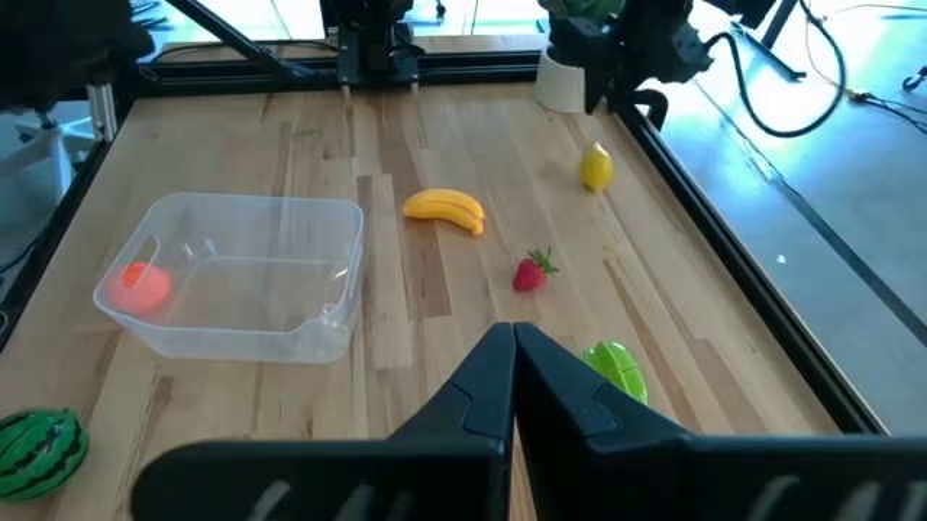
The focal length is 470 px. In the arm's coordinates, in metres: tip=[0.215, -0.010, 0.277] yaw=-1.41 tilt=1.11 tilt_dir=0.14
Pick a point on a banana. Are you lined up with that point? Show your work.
Banana: at (436, 209)
Going straight down, the gripper lands: below the image
Gap right in the image ≈ -0.036 m
Gap up in the image ≈ 0.350 m
Image right, in the arm's axes = (cos(yaw), sin(yaw)) = (cos(-1.41), sin(-1.41)) = (0.160, -0.987)
Image up, in the arm's axes = (-sin(yaw), cos(yaw)) = (0.987, 0.160)
Move = gap right × image right + gap up × image up = -0.036 × (0.160, -0.987) + 0.350 × (0.987, 0.160) = (0.340, 0.092) m
Goal = tip + move = (0.215, -0.010) + (0.340, 0.092) = (0.555, 0.082) m
Distance to move = √(0.340² + 0.092²) = 0.352 m
Lined up (within 0.02 m)? 0.352 ≥ 0.02, so no
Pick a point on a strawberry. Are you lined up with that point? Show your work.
Strawberry: at (536, 267)
Going straight down, the gripper lands: below the image
Gap right in the image ≈ 0.071 m
Gap up in the image ≈ 0.267 m
Image right, in the arm's axes = (cos(yaw), sin(yaw)) = (cos(-1.41), sin(-1.41)) = (0.160, -0.987)
Image up, in the arm's axes = (-sin(yaw), cos(yaw)) = (0.987, 0.160)
Move = gap right × image right + gap up × image up = 0.071 × (0.160, -0.987) + 0.267 × (0.987, 0.160) = (0.275, -0.027) m
Goal = tip + move = (0.215, -0.010) + (0.275, -0.027) = (0.490, -0.037) m
Distance to move = √(0.275² + (-0.027)²) = 0.276 m
Lined up (within 0.02 m)? 0.276 ≥ 0.02, so no
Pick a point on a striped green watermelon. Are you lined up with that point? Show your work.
Striped green watermelon: at (44, 436)
Going straight down, the gripper lands: below the image
Gap right in the image ≈ -0.288 m
Gap up in the image ≈ 0.067 m
Image right, in the arm's axes = (cos(yaw), sin(yaw)) = (cos(-1.41), sin(-1.41)) = (0.160, -0.987)
Image up, in the arm's axes = (-sin(yaw), cos(yaw)) = (0.987, 0.160)
Move = gap right × image right + gap up × image up = -0.288 × (0.160, -0.987) + 0.067 × (0.987, 0.160) = (0.020, 0.295) m
Goal = tip + move = (0.215, -0.010) + (0.020, 0.295) = (0.235, 0.285) m
Distance to move = √(0.020² + 0.295²) = 0.296 m
Lined up (within 0.02 m)? 0.296 ≥ 0.02, so no
